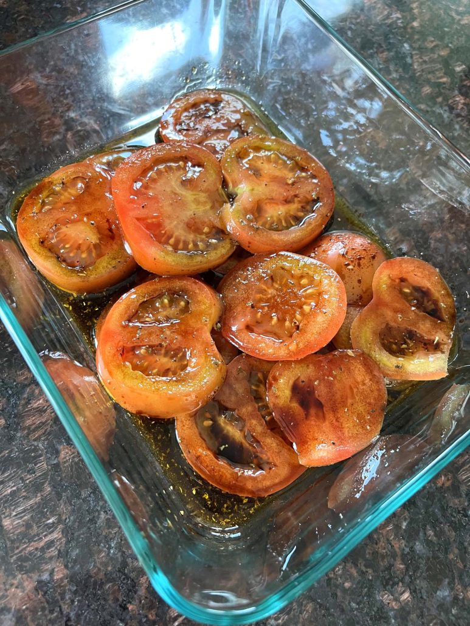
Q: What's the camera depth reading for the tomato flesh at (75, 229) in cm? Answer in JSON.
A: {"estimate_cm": 42.2}
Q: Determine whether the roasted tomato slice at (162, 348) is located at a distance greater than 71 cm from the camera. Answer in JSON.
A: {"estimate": false}
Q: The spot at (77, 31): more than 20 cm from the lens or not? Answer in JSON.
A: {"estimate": true}
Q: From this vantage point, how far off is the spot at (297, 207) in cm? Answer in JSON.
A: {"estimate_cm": 44.0}
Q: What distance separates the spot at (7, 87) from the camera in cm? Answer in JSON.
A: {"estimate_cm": 45.4}
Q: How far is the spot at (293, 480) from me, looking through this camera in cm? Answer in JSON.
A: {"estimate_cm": 40.8}
